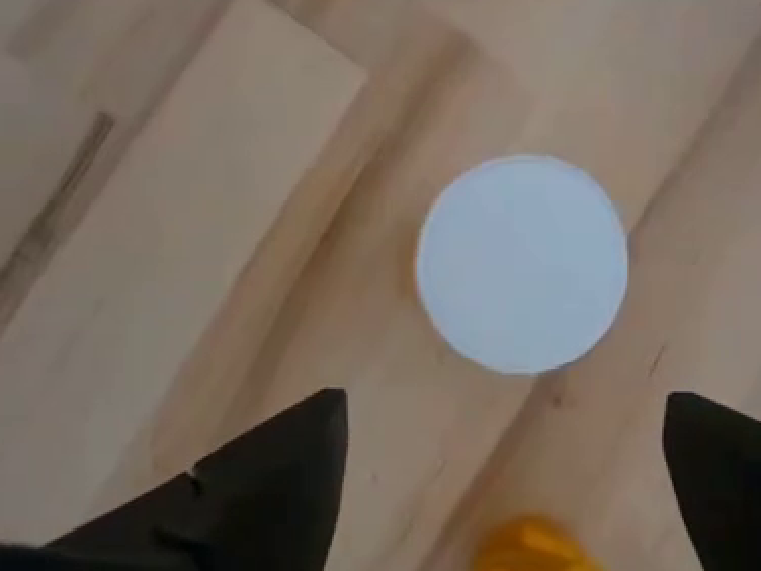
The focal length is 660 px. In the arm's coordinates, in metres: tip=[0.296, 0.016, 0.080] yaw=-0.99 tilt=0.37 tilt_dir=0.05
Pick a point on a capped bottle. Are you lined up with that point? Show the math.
Capped bottle: pixel (523, 264)
Going straight down, the gripper lands at: (437, 370)
Gap right in the image ≈ 0.009 m
Gap up in the image ≈ 0.028 m
Image right, in the arm's axes = (cos(yaw), sin(yaw)) = (cos(-0.99), sin(-0.99)) = (0.549, -0.836)
Image up, in the arm's axes = (-sin(yaw), cos(yaw)) = (0.836, 0.549)
Move = gap right × image right + gap up × image up = 0.009 × (0.549, -0.836) + 0.028 × (0.836, 0.549) = (0.028, 0.008) m
Goal = tip + move = (0.296, 0.016) + (0.028, 0.008) = (0.324, 0.024) m
Length of the move = √(0.028² + 0.008²) = 0.029 m
Lined up (within 0.02 m)? 0.029 ≥ 0.02, so no
